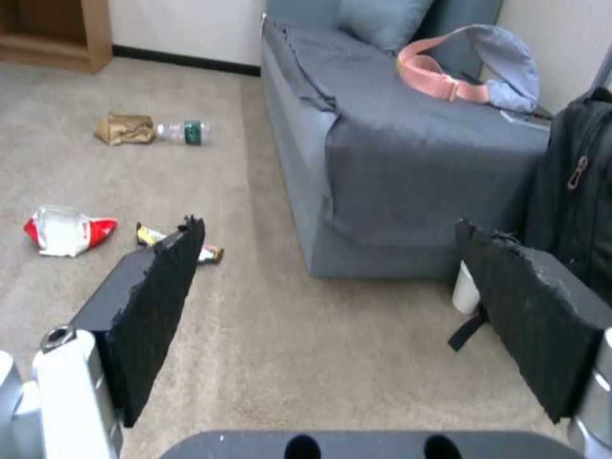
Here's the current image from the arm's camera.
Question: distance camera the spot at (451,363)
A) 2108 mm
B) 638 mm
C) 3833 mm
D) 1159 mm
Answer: B)

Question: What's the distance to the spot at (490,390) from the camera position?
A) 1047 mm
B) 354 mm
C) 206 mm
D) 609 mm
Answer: D)

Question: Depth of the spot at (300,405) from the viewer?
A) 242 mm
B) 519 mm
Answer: B)

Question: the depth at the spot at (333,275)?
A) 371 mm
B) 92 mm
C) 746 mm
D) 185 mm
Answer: C)

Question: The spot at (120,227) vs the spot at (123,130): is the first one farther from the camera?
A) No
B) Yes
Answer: A)

